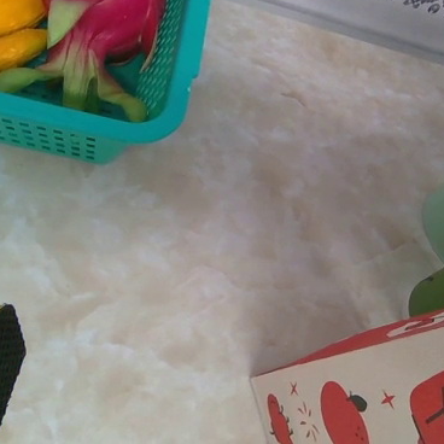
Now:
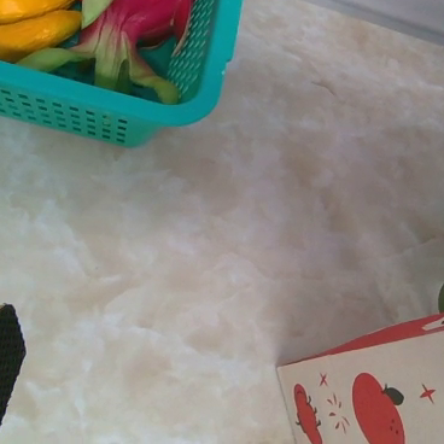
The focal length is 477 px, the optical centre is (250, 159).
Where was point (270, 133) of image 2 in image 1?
[241, 145]
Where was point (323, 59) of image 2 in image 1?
[293, 71]
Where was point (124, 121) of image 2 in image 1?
[93, 139]
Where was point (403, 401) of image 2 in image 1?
[367, 407]
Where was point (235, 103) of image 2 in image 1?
[206, 116]
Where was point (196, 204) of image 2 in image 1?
[167, 218]
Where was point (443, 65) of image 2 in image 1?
[410, 74]
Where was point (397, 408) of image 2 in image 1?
[361, 415]
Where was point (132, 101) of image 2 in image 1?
[97, 121]
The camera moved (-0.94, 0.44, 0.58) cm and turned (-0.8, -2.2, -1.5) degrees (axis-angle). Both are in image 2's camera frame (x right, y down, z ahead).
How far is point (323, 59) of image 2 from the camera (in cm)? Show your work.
Same point in image 1: (293, 71)
Lens distortion: small
Without the rotation = (293, 71) rotated by (0.8, 2.2, 1.5) degrees = (314, 65)
Disparity in x = 314 - 323 = -9 px, too small to triangulate
Depth by eye: about 49.2 cm
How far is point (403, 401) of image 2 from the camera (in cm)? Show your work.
Same point in image 1: (367, 407)
Lens distortion: small
Without the rotation = (367, 407) rotated by (0.8, 2.2, 1.5) degrees = (379, 404)
Disparity in x = 379 - 403 = -24 px
Pixels from centre = 379 - 250 = 129 px
Depth = (focal length * move right - pixels from centre * move ahead) / disparity = (477 * (-0.94) - 129 * 0.58) / (-24) = (-448.38 - 74.82) / (-24) = -523.2 / (-24) = 21.8 cm
